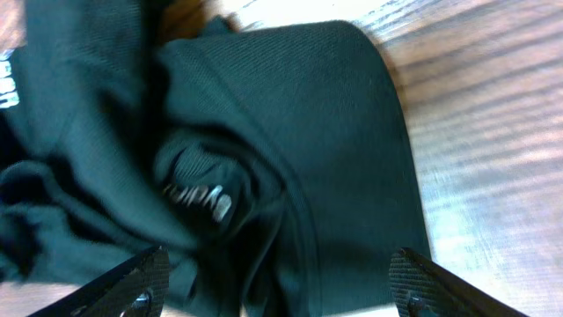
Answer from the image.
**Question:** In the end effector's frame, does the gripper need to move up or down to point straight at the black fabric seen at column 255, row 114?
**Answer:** Up.

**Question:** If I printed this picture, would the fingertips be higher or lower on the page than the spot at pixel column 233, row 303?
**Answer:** Higher.

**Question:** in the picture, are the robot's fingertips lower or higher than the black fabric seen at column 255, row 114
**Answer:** Lower.

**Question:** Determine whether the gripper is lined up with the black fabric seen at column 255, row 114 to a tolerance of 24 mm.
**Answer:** No.

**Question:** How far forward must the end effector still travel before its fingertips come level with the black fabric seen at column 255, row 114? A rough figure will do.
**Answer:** 53 mm.

